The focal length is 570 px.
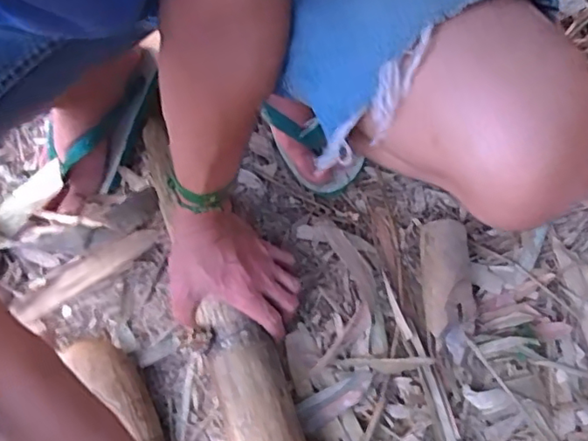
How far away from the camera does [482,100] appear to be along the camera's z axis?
29.9 cm

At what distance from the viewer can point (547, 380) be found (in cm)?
56.3

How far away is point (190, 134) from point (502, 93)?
249 mm

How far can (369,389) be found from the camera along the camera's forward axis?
0.574m

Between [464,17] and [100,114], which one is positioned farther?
[100,114]

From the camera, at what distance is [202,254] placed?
1.833 feet

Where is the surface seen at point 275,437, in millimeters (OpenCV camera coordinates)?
(-14, 193, 522)

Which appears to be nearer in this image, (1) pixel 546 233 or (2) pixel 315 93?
(2) pixel 315 93

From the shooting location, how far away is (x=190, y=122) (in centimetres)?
44.3

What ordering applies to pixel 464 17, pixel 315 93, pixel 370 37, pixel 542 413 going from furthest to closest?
pixel 542 413
pixel 315 93
pixel 370 37
pixel 464 17

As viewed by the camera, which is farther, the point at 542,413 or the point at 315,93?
the point at 542,413

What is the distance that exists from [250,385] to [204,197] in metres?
0.179

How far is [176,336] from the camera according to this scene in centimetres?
63.4

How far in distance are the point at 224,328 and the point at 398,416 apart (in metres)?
0.192

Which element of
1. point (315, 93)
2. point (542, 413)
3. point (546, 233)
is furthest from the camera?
point (546, 233)

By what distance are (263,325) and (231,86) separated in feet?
0.850

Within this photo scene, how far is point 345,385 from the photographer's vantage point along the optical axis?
1.889 ft

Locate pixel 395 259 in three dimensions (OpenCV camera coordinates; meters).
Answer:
(0.114, 0.043, 0.627)

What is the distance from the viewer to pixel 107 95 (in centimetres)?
71.1

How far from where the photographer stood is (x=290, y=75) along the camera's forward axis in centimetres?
40.5

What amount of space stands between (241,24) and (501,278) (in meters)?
0.409

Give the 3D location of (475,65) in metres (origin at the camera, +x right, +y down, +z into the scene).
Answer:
(0.100, -0.086, 0.302)

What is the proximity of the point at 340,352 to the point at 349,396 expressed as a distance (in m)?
0.045
